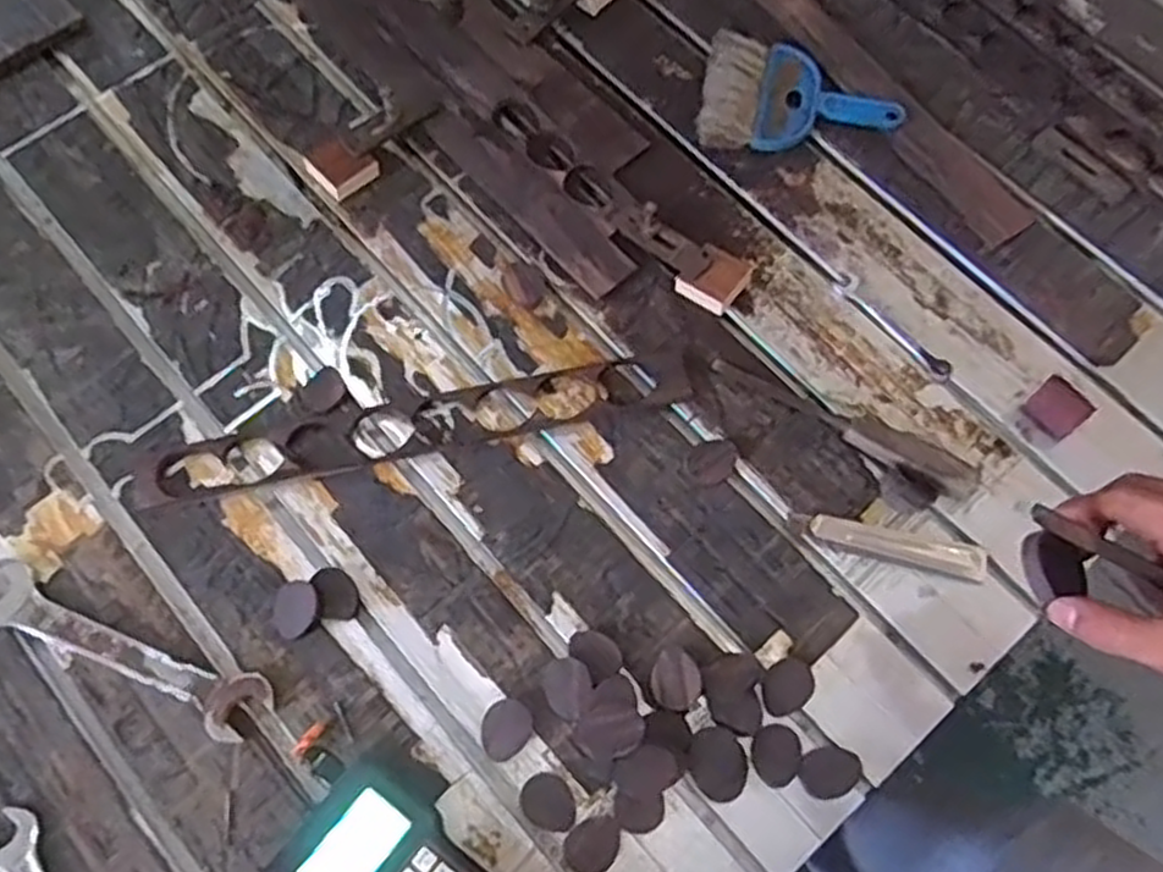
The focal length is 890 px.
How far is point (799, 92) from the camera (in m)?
0.842
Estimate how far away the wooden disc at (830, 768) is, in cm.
64.8
